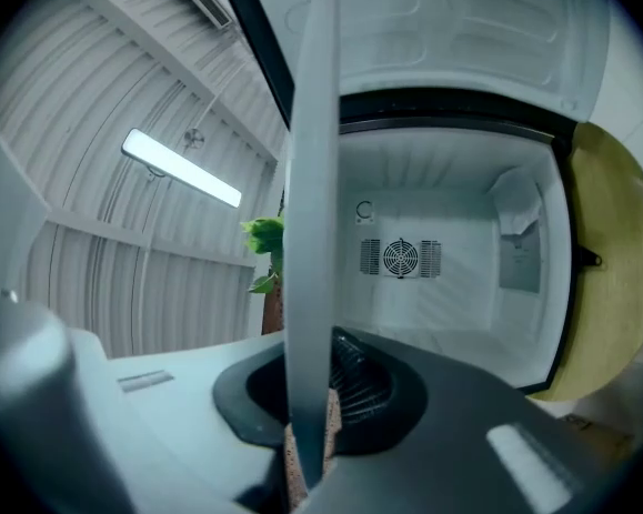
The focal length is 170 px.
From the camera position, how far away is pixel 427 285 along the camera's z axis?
21.3cm

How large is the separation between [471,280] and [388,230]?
149mm

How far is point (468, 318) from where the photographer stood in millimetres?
194

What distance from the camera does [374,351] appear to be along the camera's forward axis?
2.98 inches

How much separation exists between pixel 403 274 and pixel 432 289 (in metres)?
0.049

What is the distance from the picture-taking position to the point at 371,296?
0.230m

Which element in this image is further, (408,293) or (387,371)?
(408,293)

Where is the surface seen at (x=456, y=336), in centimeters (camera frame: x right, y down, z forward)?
(19.7, 12.1, 19.2)

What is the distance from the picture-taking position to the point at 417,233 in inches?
8.49

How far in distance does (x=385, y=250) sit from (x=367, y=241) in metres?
0.030

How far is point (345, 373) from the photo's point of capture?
0.275 ft

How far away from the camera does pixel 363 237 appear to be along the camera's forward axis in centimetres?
23.2

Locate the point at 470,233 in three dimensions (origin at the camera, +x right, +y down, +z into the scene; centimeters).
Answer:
(22.0, -3.2, 19.5)

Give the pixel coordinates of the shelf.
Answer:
(310, 184)

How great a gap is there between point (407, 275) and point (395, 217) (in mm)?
86

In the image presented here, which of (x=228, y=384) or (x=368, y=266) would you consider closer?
(x=228, y=384)

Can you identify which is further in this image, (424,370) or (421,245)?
(421,245)

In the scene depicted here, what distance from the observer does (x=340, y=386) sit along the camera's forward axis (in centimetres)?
8.6
